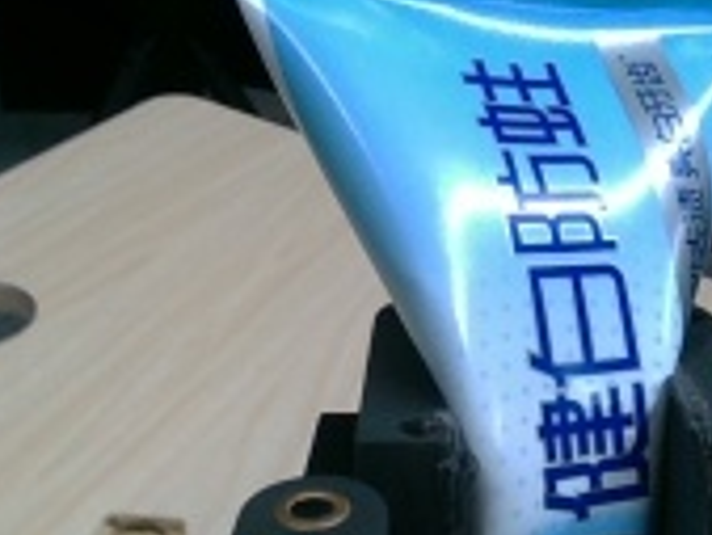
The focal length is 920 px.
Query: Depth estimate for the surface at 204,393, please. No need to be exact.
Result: 42 centimeters
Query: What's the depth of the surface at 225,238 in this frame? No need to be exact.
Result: 51 centimeters
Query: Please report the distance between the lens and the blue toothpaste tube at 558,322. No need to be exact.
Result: 8 centimeters
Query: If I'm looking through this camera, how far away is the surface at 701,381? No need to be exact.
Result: 8 centimeters
